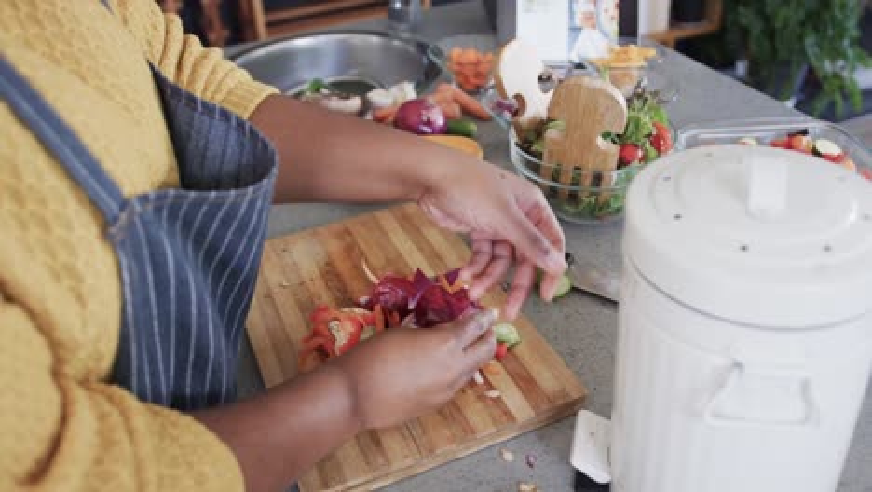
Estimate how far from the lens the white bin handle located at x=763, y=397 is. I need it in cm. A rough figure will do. 94cm.
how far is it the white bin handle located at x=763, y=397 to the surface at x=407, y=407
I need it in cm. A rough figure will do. 32cm.
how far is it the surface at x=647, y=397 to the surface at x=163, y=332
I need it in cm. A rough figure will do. 40cm.
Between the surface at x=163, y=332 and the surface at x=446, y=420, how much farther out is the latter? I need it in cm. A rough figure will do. 17cm.
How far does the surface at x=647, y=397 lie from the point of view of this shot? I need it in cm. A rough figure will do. 100cm.
